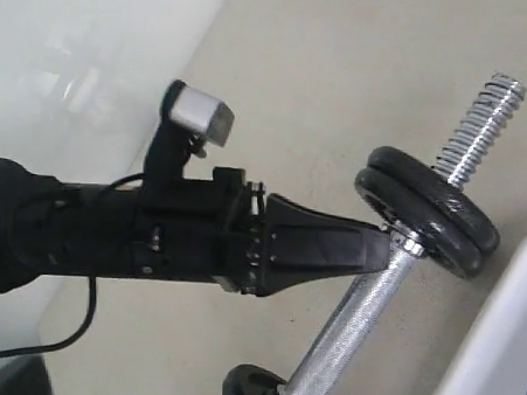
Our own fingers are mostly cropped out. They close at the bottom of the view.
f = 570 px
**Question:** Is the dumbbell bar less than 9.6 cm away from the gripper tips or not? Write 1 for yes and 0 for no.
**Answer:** 0

